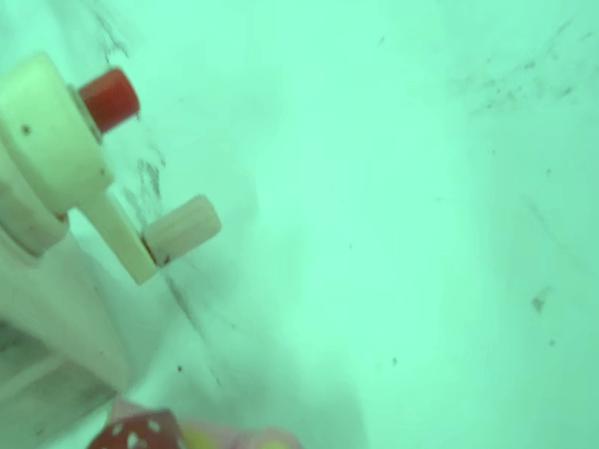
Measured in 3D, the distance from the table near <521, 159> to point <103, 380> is 12.4 centimeters.
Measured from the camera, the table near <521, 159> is 15.3 centimeters away.
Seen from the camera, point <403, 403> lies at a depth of 12.3 centimeters.
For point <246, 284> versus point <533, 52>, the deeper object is point <533, 52>.
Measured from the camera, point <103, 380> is 10.9 centimeters away.
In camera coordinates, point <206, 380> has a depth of 12.8 centimeters.
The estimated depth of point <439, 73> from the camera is 17.0 centimeters.
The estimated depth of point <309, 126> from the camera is 16.3 centimeters.
